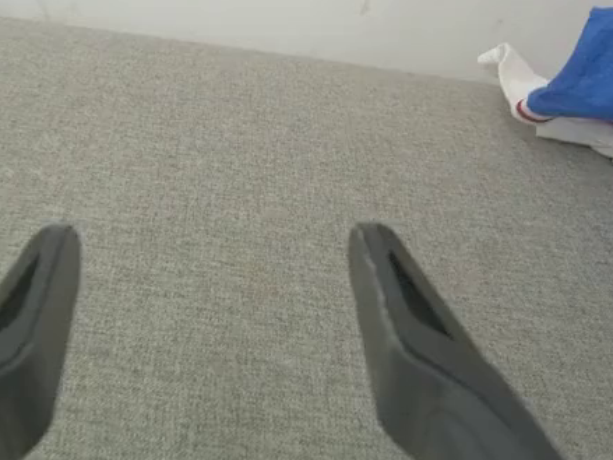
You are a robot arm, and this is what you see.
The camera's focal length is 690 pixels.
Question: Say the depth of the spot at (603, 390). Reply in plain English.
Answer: Estimated at 9.4 in.

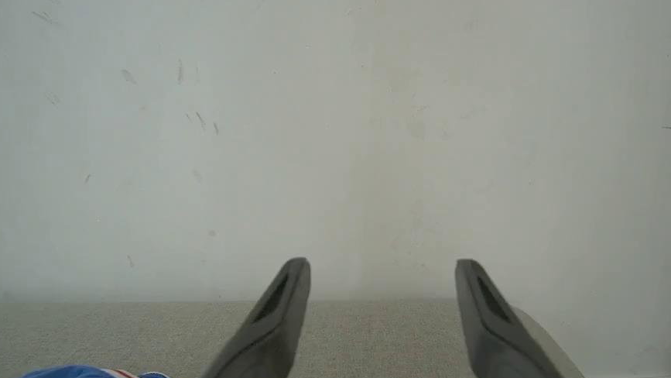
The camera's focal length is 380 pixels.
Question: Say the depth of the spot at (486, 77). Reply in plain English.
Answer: Estimated at 19.2 in.

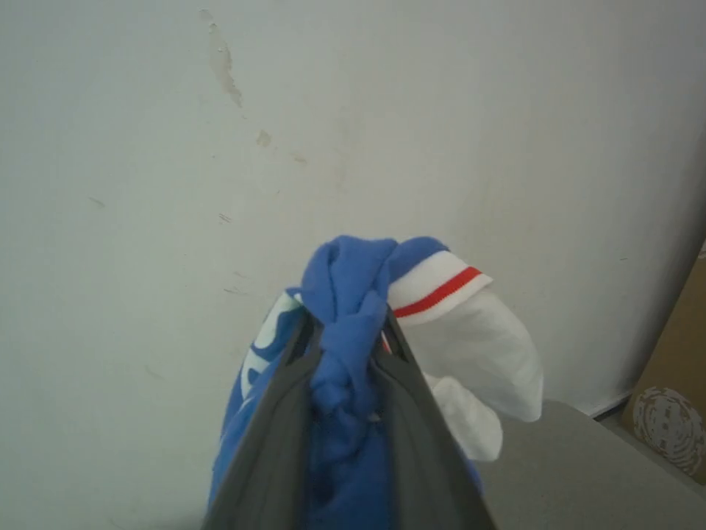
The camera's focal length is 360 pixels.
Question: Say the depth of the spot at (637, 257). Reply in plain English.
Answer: Estimated at 31.9 in.

